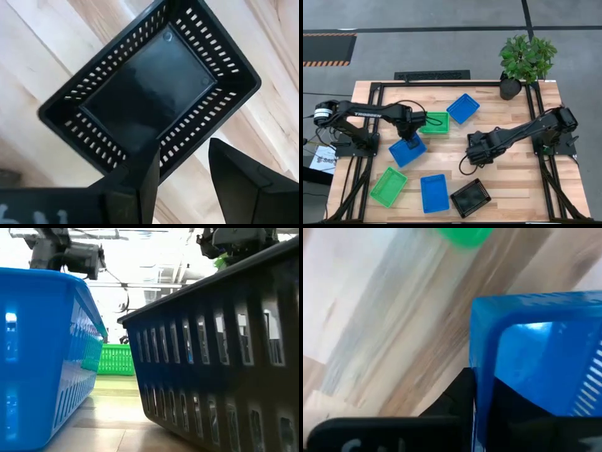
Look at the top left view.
required lateral move for the black basket at [151, 99] = left
the black basket at [151, 99] camera depth (mm) = 226
